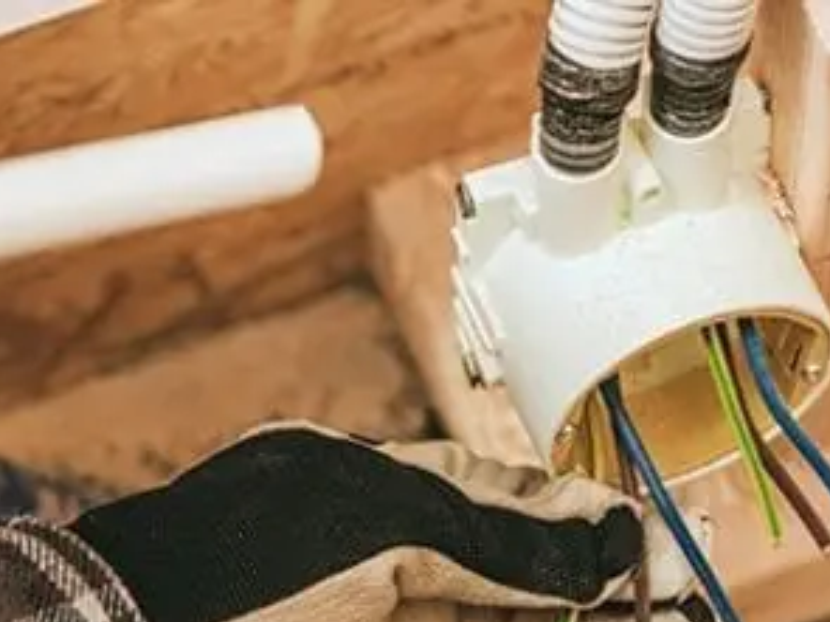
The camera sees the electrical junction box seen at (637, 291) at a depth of 1.20 m.
